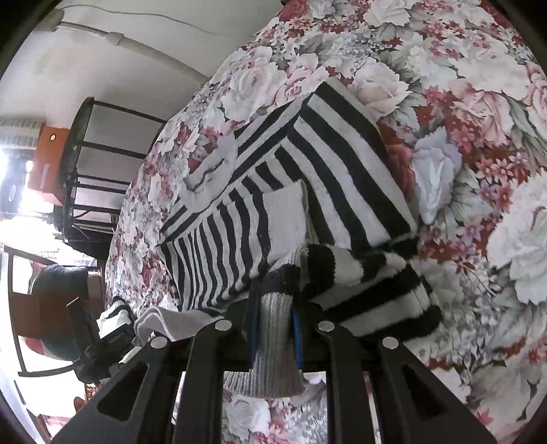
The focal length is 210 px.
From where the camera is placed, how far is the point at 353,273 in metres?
0.11

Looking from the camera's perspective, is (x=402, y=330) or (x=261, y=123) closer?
(x=402, y=330)

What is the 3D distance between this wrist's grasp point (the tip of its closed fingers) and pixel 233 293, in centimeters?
13.0

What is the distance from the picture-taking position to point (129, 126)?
0.66 m

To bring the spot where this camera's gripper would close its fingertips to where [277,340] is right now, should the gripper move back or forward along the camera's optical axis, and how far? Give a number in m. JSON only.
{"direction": "back", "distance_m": 0.041}

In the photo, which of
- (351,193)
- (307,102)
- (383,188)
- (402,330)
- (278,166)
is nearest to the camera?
(402,330)

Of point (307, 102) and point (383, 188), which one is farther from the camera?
point (307, 102)

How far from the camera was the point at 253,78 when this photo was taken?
23.1 cm

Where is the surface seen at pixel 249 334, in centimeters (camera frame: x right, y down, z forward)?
(-1.0, 4.1, 7.7)

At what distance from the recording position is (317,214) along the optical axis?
0.18 m

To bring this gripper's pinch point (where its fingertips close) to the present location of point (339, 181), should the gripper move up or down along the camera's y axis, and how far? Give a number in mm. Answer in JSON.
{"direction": "up", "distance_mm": 78}

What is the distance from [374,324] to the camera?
11.7 centimetres

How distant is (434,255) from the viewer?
0.12 meters

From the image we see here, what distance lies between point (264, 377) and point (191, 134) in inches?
15.00

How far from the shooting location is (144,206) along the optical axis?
18.60 inches

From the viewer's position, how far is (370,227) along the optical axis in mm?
137

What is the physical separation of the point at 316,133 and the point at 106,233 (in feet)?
4.92

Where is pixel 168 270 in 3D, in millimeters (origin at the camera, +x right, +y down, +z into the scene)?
(-209, 75, 372)

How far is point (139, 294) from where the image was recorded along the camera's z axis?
50.7 centimetres

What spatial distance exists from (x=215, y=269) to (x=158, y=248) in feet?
0.55

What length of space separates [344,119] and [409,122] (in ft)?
0.19

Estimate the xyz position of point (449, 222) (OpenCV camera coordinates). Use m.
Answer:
(0.125, -0.008, 0.114)

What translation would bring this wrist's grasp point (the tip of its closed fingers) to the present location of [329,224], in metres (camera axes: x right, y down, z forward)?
(0.044, -0.043, 0.042)

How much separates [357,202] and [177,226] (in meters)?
0.32

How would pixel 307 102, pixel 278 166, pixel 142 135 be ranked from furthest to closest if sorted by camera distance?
pixel 142 135
pixel 278 166
pixel 307 102

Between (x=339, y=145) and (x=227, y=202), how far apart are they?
0.16 metres

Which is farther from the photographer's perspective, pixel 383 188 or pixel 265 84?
pixel 265 84
